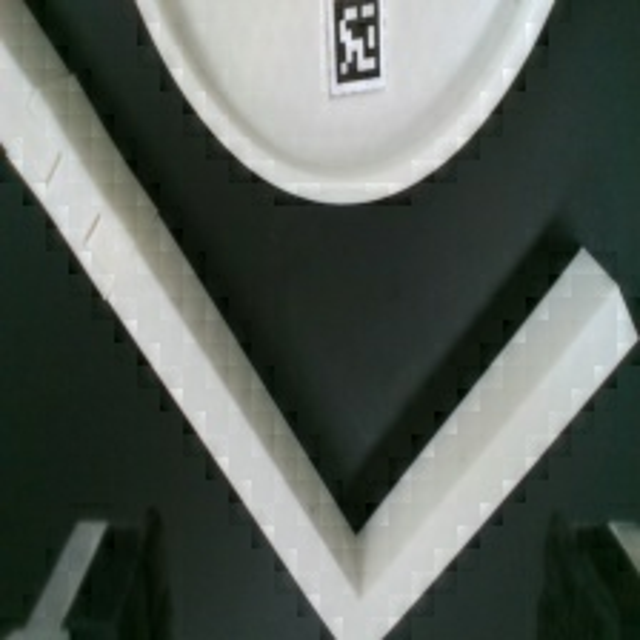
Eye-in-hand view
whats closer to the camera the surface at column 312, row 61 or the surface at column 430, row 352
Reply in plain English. Comparing how far the surface at column 312, row 61 and the surface at column 430, row 352 are from the camera, the nearer is the surface at column 312, row 61.
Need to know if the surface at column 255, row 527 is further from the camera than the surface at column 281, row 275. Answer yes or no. yes
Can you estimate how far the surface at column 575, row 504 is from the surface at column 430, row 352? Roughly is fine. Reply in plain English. From the surface at column 430, row 352 to the surface at column 575, row 504 it is 11 cm.
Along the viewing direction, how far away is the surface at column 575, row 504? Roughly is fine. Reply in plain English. In camera coordinates, the surface at column 575, row 504 has a depth of 26 cm.
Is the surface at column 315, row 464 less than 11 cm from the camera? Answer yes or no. no
